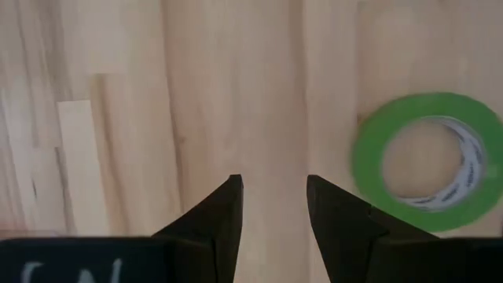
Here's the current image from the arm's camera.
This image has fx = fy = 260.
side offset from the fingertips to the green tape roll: Right 15cm.
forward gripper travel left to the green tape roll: 9cm.
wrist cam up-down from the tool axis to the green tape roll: Down 8cm.
